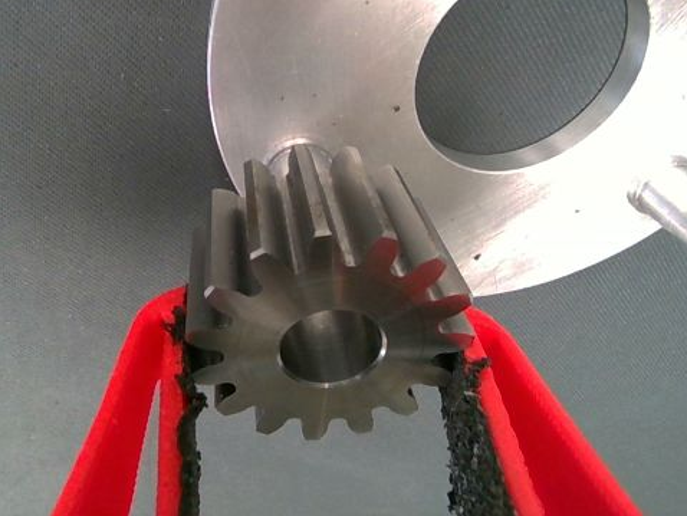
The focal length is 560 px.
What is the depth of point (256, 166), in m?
0.095
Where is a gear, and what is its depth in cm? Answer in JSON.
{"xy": [326, 308], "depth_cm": 7.7}
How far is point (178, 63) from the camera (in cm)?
11.8
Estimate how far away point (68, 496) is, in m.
0.061
